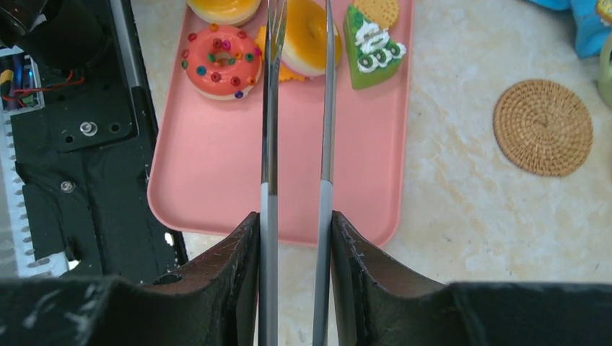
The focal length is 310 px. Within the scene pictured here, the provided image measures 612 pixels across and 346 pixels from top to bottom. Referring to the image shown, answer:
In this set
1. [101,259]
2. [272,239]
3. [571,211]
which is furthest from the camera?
[571,211]

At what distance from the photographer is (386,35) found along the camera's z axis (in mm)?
271

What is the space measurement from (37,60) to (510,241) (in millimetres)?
446

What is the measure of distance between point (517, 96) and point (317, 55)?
0.21m

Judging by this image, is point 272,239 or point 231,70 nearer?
point 272,239

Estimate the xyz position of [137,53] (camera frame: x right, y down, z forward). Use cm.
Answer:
(-16.3, -11.7, 29.8)

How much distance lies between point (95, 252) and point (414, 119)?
31.1 centimetres

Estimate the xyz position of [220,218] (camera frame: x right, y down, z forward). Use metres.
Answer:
(-0.076, 0.039, 0.276)

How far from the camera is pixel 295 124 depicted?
0.961ft

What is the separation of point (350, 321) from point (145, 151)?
0.871 ft

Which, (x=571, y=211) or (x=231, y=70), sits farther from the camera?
(x=571, y=211)

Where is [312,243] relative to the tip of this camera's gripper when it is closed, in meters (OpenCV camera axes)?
(0.009, 0.040, 0.127)

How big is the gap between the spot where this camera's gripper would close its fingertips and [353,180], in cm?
14.7

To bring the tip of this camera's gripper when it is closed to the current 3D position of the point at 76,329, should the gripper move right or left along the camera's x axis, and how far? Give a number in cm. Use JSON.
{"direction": "left", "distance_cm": 1.9}

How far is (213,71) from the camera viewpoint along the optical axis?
26.4 cm

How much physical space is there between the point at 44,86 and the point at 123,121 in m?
0.08

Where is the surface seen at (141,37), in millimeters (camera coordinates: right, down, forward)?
(-161, -135, 301)

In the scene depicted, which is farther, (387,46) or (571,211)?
(571,211)

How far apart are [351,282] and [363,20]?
25.9 cm

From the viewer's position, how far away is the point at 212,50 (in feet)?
0.90

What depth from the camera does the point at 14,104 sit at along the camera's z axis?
0.28m

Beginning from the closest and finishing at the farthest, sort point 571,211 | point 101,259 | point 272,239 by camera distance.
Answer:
1. point 272,239
2. point 101,259
3. point 571,211

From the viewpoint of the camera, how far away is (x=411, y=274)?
7.9cm

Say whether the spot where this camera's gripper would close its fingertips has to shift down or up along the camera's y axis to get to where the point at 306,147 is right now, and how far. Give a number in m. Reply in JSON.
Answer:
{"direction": "up", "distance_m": 0.046}

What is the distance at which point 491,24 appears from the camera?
322 mm

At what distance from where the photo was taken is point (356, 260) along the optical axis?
8.8 centimetres

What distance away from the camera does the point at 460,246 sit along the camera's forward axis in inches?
11.25
